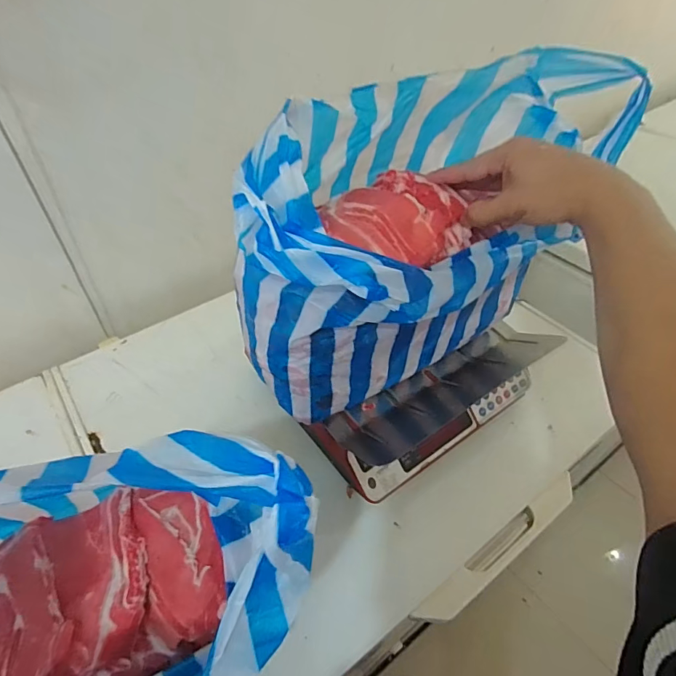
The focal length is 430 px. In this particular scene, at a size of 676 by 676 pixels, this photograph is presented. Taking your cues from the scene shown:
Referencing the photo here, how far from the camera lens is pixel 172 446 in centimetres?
32.3

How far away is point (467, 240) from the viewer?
0.461 m

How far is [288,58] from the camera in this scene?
79.3 cm

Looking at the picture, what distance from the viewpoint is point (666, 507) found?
0.912ft

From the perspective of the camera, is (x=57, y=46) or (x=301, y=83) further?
(x=301, y=83)

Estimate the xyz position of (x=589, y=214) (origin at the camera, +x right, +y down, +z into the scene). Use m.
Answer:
(0.205, -0.099, 0.371)

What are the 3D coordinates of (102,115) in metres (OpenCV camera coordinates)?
(-0.361, -0.336, 0.656)

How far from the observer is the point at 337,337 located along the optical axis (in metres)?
0.436

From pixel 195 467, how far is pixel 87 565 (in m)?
0.212

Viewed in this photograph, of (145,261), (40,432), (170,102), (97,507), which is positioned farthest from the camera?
(145,261)

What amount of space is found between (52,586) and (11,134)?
57.4 centimetres

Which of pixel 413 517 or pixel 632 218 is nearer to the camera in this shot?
pixel 632 218

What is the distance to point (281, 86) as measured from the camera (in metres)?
0.812

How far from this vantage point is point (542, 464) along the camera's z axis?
645mm

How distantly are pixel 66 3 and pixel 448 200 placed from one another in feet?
1.846

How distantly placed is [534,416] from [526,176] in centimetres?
42.2

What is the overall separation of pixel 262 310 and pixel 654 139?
57.51 inches

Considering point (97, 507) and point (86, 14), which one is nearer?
point (97, 507)

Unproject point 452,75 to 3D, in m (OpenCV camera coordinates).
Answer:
(0.118, -0.271, 0.474)

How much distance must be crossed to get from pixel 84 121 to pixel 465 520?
2.644 ft

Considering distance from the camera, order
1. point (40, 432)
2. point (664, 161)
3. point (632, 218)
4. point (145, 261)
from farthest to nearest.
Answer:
point (664, 161) > point (145, 261) > point (40, 432) > point (632, 218)

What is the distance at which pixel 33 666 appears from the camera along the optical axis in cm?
32.4

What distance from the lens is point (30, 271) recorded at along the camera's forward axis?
0.842 m
